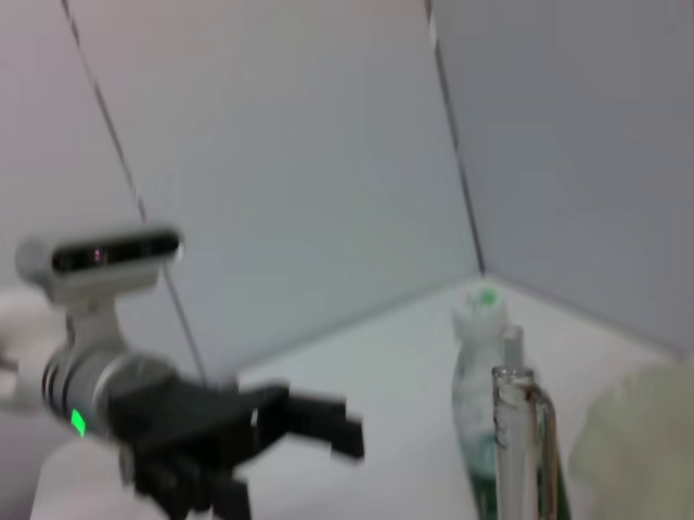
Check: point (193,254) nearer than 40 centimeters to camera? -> No.
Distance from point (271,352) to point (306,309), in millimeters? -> Roughly 72 millimeters.
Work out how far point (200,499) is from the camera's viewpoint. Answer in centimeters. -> Roughly 32.0 centimeters.
